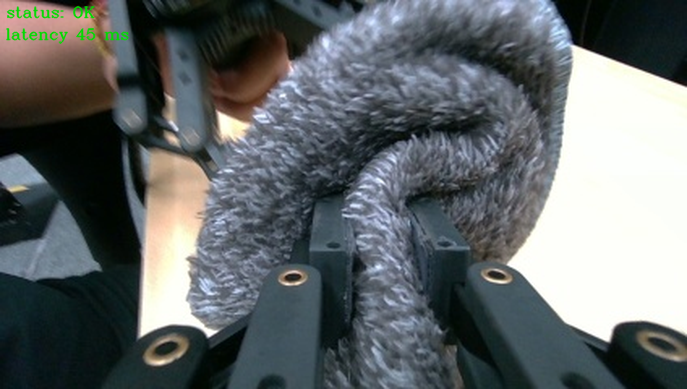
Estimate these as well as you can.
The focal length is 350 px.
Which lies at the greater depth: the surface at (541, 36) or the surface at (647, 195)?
The surface at (647, 195).

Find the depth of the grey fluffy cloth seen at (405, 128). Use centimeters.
8.2 centimetres.

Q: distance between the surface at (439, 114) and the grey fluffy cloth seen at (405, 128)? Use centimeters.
0.8 centimetres.

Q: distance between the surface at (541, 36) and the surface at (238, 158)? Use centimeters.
7.5 centimetres.

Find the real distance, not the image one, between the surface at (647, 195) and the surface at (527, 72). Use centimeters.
28.3 centimetres.

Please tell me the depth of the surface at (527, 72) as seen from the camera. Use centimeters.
8.4 centimetres.

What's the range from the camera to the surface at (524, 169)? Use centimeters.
9.4 centimetres.

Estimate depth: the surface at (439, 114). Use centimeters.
8.0 centimetres.

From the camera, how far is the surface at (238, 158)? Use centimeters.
8.2 centimetres.

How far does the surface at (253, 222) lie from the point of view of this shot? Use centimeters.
8.3 centimetres.

